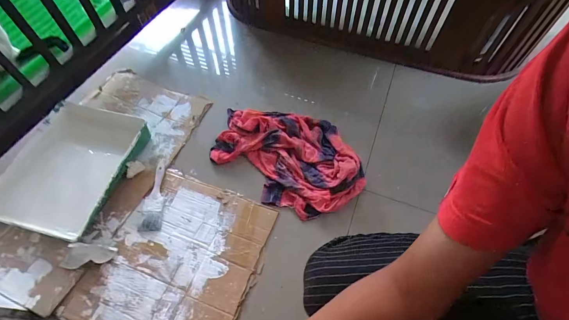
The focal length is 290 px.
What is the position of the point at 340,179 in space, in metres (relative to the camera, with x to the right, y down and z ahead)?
(0.145, 0.049, 0.746)

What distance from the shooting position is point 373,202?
761 millimetres

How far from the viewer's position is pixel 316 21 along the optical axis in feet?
3.422

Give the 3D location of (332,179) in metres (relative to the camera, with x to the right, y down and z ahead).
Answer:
(0.127, 0.051, 0.770)

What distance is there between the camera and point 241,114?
91.6cm

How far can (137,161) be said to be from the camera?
2.584ft

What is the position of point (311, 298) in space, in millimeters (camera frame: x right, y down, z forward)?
(36, 186, 390)

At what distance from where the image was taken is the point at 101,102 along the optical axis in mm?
931

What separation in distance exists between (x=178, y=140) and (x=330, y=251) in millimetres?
612

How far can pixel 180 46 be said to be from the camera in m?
1.341

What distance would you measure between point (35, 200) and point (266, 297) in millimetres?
632

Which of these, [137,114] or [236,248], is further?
[137,114]

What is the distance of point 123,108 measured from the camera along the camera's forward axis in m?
0.929

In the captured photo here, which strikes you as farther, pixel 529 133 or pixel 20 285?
pixel 20 285

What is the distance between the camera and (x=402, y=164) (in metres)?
1.121

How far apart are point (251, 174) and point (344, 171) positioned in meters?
0.255

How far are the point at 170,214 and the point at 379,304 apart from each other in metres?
0.586

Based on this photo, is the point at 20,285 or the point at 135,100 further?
the point at 135,100

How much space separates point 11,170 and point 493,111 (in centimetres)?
99.1

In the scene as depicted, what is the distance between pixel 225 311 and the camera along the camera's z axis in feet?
2.056

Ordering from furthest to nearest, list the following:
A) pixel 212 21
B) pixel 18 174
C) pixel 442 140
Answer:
pixel 212 21 → pixel 442 140 → pixel 18 174

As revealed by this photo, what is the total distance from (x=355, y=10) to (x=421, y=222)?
70.5 centimetres

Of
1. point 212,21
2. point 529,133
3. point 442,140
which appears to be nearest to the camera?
point 529,133
